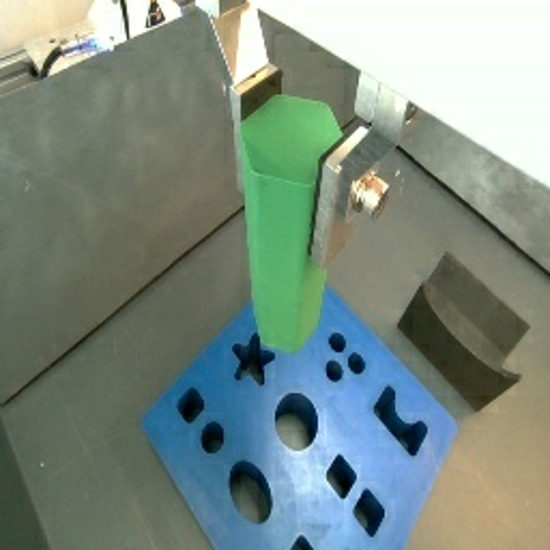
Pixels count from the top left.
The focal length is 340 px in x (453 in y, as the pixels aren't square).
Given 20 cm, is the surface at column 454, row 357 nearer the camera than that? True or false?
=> False.
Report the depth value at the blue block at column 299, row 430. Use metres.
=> 0.377
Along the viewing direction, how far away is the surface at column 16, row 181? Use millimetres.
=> 356
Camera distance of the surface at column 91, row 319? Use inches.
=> 16.1
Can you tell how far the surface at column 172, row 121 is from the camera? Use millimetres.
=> 443
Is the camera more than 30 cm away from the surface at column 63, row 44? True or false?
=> True.
